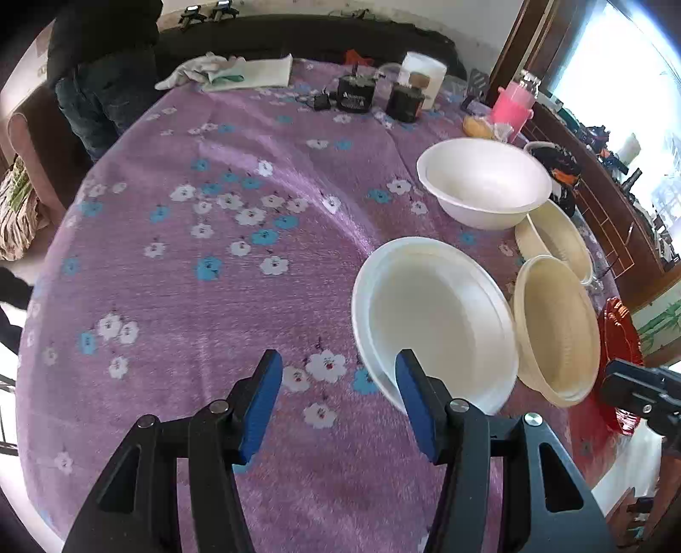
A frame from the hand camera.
Given the deep white bowl at <485, 183> and the wide cream bowl at <553, 328>, return the one farther from the camera.
the deep white bowl
Depth of the shallow white bowl at <434, 314> from the viewer? No need to be exact.
19 centimeters
I'd like to know the distance between the shallow white bowl at <434, 314> and the deep white bowl at <485, 183>. No need to be exact.
21 centimeters
I need the actual distance from the wide cream bowl at <553, 328> to point <200, 204>, not the on-screen one. No need to be exact.
39 centimeters
Could you estimate how much farther point <358, 106> is from the camera than point <178, 128>? No need to be exact.
7 centimeters
Depth of point <287, 72> from the viewer? No need to be exact.
40 centimeters
